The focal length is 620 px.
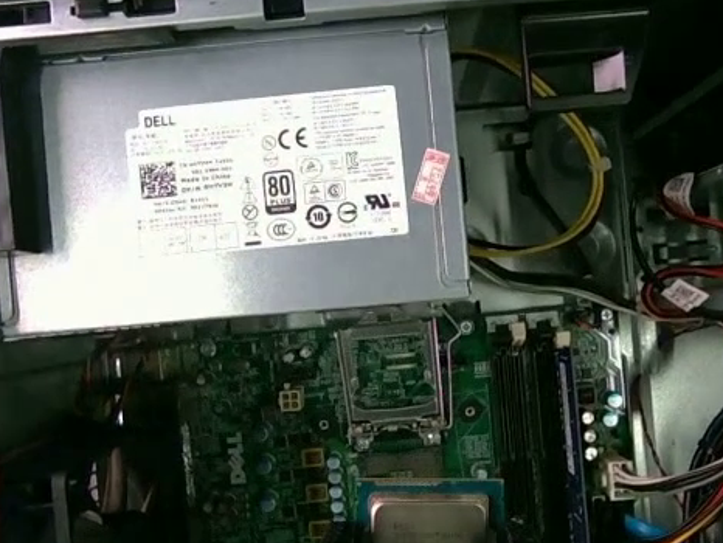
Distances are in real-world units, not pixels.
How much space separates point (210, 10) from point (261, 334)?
0.590 ft

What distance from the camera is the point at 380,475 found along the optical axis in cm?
30.6

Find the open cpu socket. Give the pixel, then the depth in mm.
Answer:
(393,374), 312 mm

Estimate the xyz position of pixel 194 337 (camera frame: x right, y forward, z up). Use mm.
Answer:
(-86, 321, -34)

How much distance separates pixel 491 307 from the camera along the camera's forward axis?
31.9 centimetres

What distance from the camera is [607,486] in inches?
11.05

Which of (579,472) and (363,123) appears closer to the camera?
(363,123)

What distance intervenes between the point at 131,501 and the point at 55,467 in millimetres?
60

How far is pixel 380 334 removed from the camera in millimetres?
311

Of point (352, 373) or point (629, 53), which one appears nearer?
point (629, 53)

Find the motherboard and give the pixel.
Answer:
(273,438)

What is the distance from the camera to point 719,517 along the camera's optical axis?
0.811 feet

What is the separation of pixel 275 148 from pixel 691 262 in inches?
9.39

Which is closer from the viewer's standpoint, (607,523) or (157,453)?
(157,453)

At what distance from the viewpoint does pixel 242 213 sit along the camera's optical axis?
17.6 cm

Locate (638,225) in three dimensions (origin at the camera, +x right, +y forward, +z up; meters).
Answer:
(0.145, 0.314, 0.024)

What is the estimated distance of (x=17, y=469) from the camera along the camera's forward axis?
0.182m

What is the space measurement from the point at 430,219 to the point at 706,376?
229 mm

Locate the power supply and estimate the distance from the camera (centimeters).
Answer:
[233, 204], 17.7 centimeters

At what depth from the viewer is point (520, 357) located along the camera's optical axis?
304 mm
